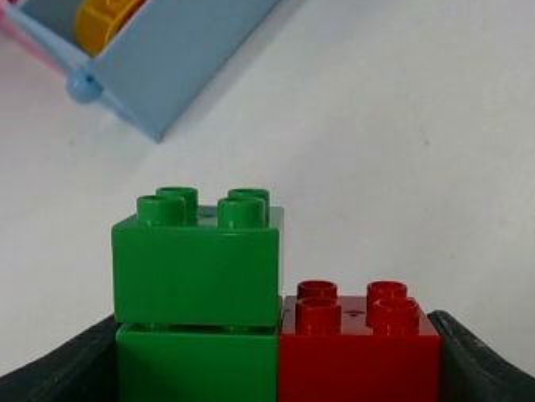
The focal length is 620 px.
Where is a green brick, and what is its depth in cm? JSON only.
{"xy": [194, 377], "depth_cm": 11.9}
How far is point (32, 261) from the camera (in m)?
0.350
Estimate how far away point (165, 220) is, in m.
0.117
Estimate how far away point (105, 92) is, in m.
0.333
